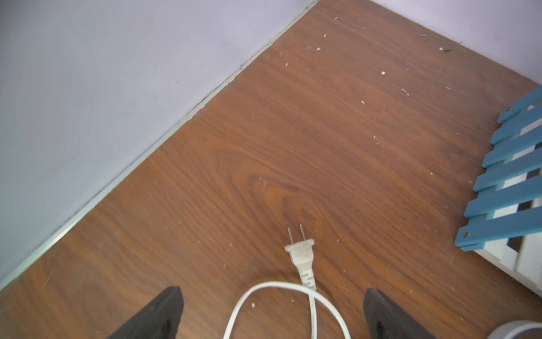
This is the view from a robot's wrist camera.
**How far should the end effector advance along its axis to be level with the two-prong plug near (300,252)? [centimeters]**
About 7.6 cm.

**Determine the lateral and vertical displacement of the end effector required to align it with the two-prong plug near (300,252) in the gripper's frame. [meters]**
The sideways and vertical offset from the gripper's axis to the two-prong plug near (300,252) is 0.030 m to the right and 0.063 m down.

